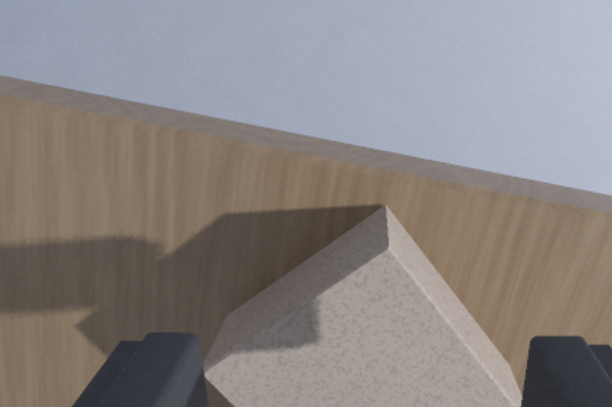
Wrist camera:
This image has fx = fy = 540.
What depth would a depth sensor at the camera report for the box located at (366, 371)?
0.147 meters
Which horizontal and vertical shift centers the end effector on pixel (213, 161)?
0.045 meters to the left and 0.025 meters up
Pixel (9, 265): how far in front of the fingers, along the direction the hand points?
0.069 meters
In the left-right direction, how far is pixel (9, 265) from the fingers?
0.114 meters to the left
